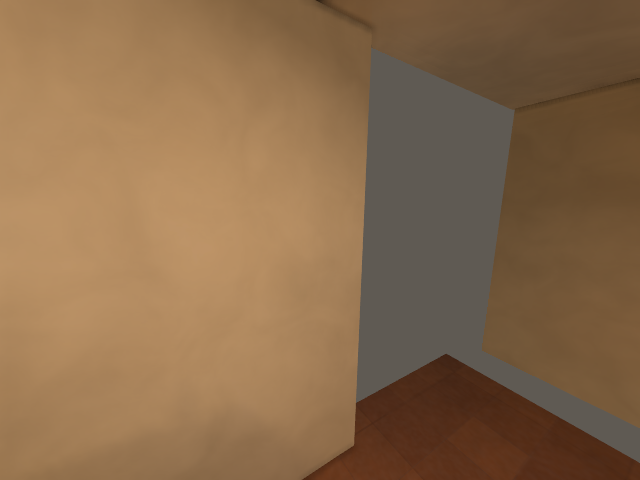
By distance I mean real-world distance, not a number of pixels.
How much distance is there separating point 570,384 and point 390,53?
3205mm

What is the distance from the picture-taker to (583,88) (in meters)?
1.997

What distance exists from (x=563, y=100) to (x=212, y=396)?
11.294 feet

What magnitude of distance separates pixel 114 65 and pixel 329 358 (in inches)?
65.59

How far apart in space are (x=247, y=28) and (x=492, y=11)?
3.846ft

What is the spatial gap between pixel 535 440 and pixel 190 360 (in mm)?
2492

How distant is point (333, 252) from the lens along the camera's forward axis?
1.414 meters

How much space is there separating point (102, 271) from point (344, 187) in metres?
1.124

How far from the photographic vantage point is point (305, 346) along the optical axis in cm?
141.2

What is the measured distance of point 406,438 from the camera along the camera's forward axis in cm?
183.3

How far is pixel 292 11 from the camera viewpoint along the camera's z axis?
1091 mm

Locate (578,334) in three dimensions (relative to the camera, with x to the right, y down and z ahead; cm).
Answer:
(230.7, 84.3, 219.5)

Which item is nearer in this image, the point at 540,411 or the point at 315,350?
the point at 315,350

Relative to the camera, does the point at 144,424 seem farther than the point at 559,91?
No

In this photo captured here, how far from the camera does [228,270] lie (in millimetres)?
1117

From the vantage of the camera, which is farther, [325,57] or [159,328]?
[325,57]

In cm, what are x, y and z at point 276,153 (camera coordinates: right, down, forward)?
(-20.4, -40.5, 115.1)

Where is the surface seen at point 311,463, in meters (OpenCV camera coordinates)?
(-0.055, 1.436, 1.581)

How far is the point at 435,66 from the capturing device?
169.4 cm

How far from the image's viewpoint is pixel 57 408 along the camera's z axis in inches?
34.45

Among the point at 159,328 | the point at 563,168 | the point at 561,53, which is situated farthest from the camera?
the point at 563,168

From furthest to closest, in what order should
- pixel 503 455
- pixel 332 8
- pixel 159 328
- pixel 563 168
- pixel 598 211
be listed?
pixel 563 168, pixel 598 211, pixel 503 455, pixel 332 8, pixel 159 328

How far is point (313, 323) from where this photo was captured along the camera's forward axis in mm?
1417
